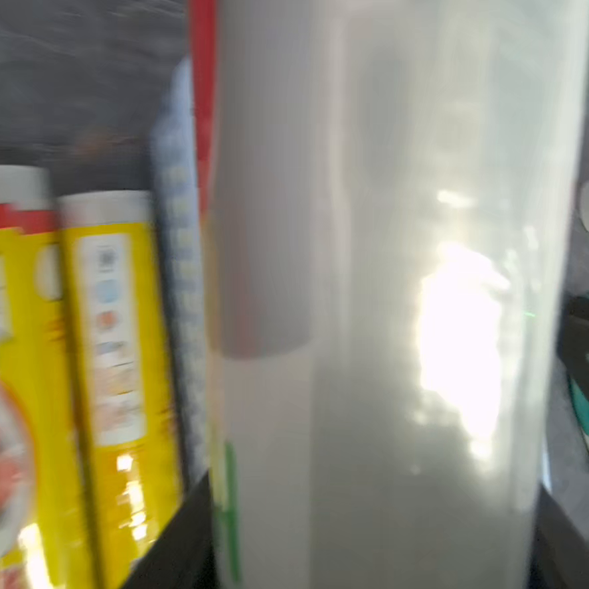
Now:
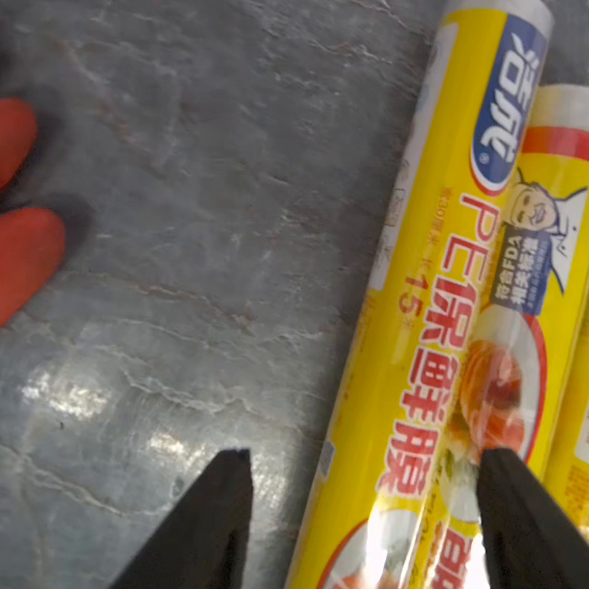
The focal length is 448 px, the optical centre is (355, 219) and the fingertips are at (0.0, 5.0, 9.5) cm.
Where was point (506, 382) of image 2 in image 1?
out of view
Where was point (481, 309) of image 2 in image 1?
out of view
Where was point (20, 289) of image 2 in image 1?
out of view
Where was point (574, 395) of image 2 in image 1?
[83, 399]
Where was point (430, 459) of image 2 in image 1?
out of view
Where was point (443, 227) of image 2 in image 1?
out of view
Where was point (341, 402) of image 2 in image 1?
out of view
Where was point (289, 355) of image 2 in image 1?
out of view
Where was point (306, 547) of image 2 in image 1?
out of view
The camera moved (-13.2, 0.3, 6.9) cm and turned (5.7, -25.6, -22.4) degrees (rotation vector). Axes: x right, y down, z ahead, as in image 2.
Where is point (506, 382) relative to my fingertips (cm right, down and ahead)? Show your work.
Match in image 1: out of view, so can't triangulate
Depth by eye ≈ 15.0 cm
Right of the camera ≈ 5.1 cm
Down from the camera ≈ 5.1 cm
Offset = (right, down, depth) - fingertips = (5.1, 5.1, 15.0) - (0.0, 5.0, 9.5) = (5.1, 0.1, 5.5) cm
Is that point where the fingertips would close? no
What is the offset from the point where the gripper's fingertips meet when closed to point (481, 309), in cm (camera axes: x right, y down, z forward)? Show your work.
Match in image 1: out of view, so can't triangulate
Depth by eye ≈ 15.9 cm
Right of the camera ≈ 4.5 cm
Down from the camera ≈ 3.0 cm
Offset = (right, down, depth) - fingertips = (4.5, 3.0, 15.9) - (0.0, 5.0, 9.5) = (4.5, -2.0, 6.4) cm
Is that point where the fingertips would close? no
